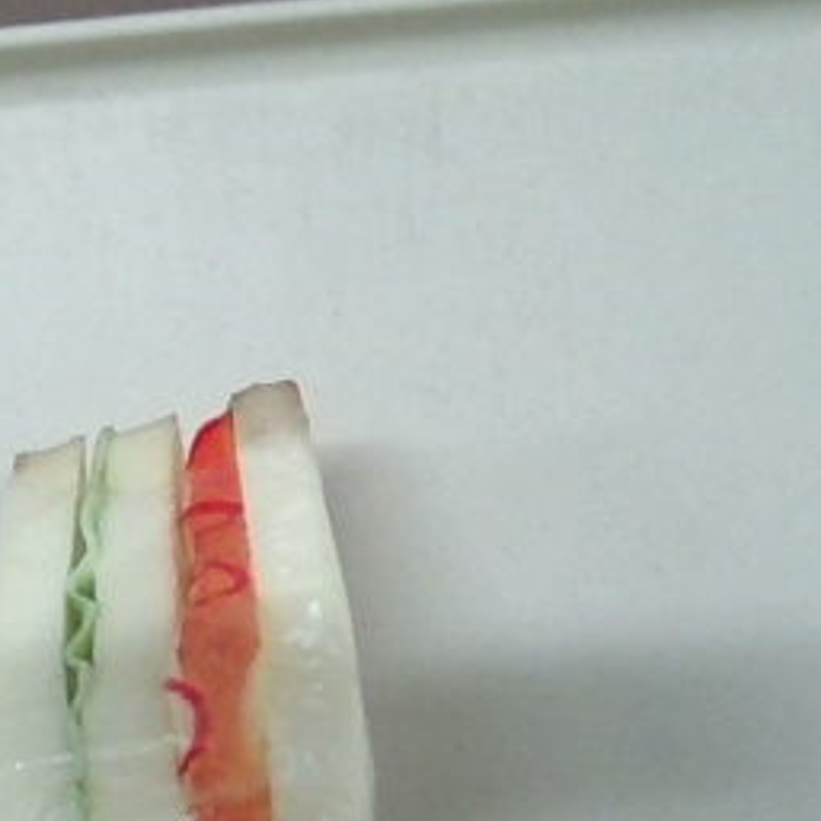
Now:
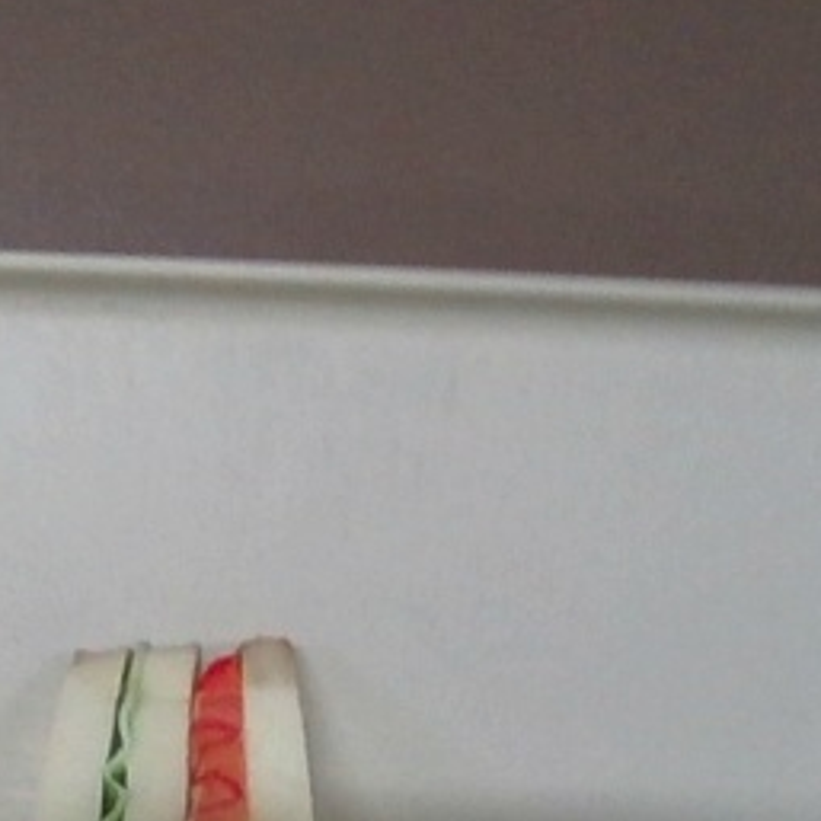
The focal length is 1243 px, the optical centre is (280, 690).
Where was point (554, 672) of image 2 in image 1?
[585, 435]
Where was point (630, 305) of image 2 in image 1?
[625, 1]
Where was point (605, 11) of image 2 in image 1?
out of view
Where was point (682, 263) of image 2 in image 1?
out of view
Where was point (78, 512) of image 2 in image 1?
[41, 329]
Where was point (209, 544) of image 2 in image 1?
[189, 344]
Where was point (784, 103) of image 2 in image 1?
out of view
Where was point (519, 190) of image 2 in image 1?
out of view
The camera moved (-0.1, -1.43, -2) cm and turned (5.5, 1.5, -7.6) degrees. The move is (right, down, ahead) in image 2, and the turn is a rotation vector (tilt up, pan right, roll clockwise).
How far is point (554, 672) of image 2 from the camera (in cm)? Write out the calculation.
Match in image 1: (585, 435)
Lens distortion: small
Corrected for the turn = (585, 435) rotated by (-5.5, -1.5, 7.6) degrees = (570, 598)
Parallax in y = 598 - 672 = -74 px
Pixels from centre = 598 - 690 = -92 px
Depth = (focal length · move down - pixels from centre · move ahead) / parallax = (1243 · (-1.43) - (-92) · (-2)) / (-74) = (-1777.49 - 184) / (-74) = -1961.49 / (-74) = 26.5 cm
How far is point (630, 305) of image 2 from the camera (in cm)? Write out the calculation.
Match in image 1: (625, 1)
Lens distortion: small
Corrected for the turn = (625, 1) rotated by (-5.5, -1.5, 7.6) degrees = (651, 200)
Parallax in y = 200 - 305 = -105 px
Pixels from centre = 200 - 690 = -490 px
Depth = (focal length · move down - pixels from centre · move ahead) / parallax = (1243 · (-1.43) - (-490) · (-2)) / (-105) = (-1777.49 - 980) / (-105) = -2757.49 / (-105) = 26.3 cm
